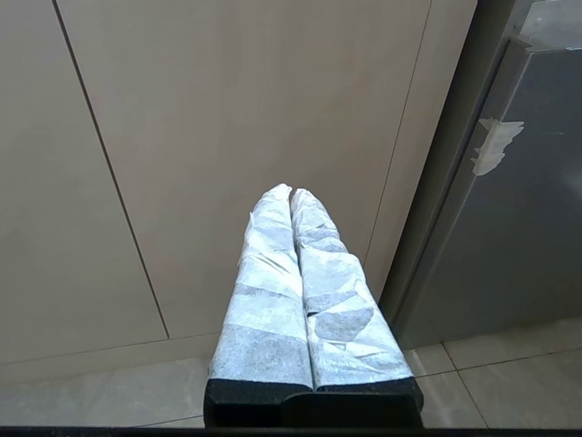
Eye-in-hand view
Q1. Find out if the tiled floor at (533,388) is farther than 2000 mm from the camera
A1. no

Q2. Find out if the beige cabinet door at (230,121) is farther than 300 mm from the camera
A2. yes

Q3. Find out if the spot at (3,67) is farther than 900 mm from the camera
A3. no

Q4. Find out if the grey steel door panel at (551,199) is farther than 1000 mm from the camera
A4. no

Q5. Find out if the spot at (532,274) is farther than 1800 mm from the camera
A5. no

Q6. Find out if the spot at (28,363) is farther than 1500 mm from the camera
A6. no

